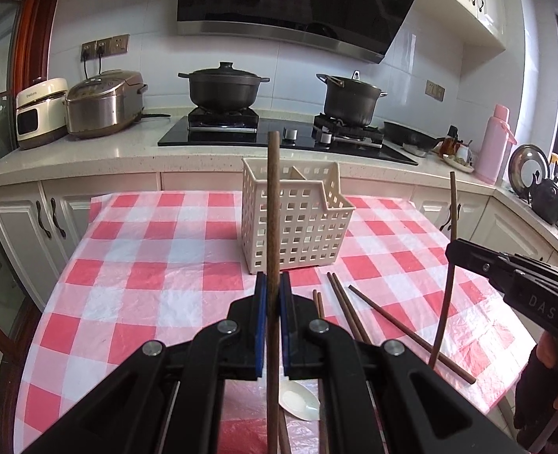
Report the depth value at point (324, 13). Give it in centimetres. 66.4 centimetres.
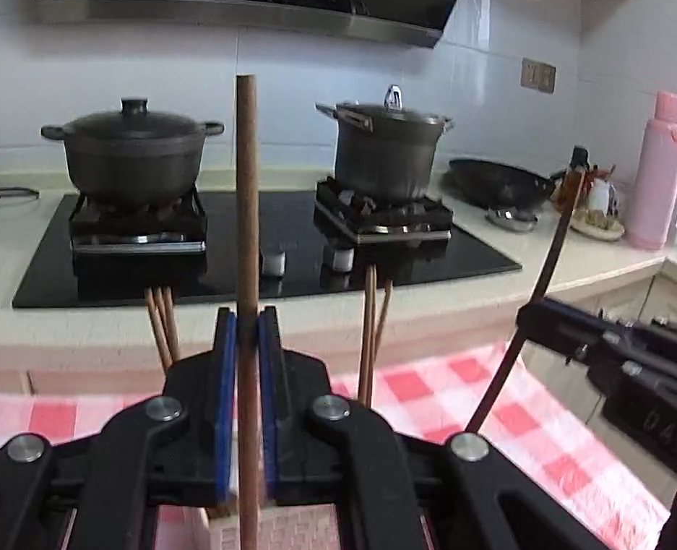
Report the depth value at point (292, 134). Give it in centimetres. 103.3 centimetres.
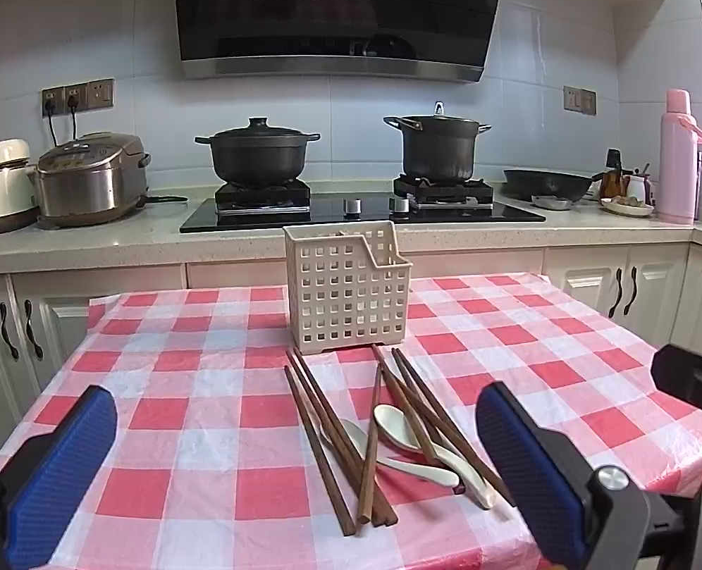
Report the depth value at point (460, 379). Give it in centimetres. 48.2 centimetres.
